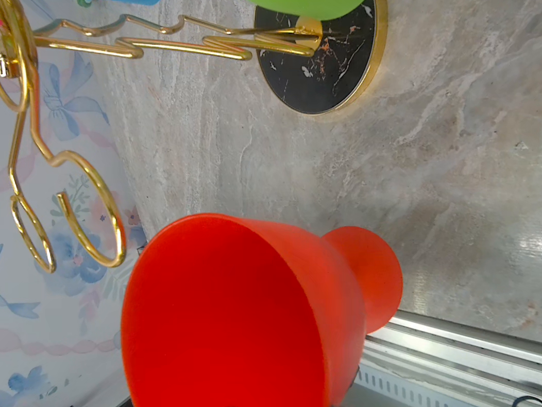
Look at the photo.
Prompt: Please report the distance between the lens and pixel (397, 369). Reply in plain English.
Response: Depth: 0.444 m.

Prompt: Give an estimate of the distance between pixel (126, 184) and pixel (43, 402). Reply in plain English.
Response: Close to 0.464 m.

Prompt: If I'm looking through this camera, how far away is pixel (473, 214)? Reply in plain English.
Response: Its depth is about 0.331 m.

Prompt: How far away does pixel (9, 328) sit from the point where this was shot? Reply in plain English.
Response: 0.674 m.

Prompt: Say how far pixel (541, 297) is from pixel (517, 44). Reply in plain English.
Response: About 0.212 m, straight-line.

